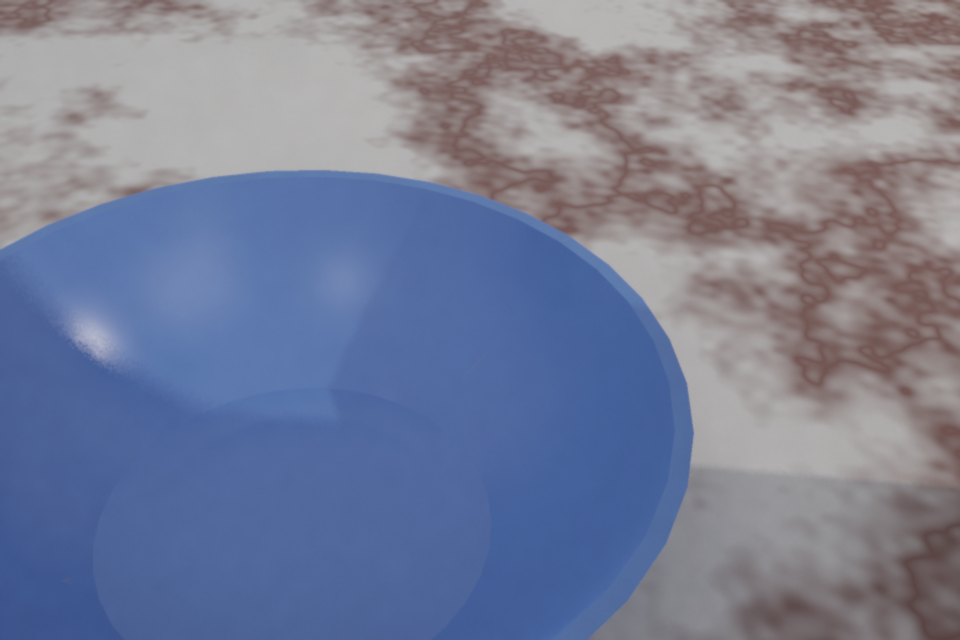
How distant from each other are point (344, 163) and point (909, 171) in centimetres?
17.2

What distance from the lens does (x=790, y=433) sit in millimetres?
216

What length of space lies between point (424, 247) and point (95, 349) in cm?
7.0

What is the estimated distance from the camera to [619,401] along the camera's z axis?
0.180m

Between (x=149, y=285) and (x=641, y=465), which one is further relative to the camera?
(x=149, y=285)

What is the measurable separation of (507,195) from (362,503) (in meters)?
0.124

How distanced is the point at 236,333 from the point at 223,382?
0.036 feet

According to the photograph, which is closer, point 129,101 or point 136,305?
point 136,305

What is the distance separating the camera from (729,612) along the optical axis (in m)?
0.180

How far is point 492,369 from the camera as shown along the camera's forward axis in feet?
0.679

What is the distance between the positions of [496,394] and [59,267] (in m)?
0.090

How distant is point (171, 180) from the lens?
289 millimetres

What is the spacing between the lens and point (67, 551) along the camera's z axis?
0.176 meters

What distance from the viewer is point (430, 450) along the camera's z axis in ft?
0.665

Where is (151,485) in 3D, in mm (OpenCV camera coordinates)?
(-63, 32, 193)

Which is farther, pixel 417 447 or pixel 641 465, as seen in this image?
pixel 417 447

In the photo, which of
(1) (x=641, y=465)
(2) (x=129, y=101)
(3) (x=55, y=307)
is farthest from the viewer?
(2) (x=129, y=101)

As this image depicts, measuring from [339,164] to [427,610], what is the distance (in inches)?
6.38

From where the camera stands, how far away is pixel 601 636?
0.175 metres

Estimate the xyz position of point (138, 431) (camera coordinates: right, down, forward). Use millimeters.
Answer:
(-68, 22, 200)

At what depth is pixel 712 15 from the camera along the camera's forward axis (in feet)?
1.319

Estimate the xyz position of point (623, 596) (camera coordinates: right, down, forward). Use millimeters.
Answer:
(19, 37, 134)

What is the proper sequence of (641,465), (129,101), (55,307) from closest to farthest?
(641,465)
(55,307)
(129,101)
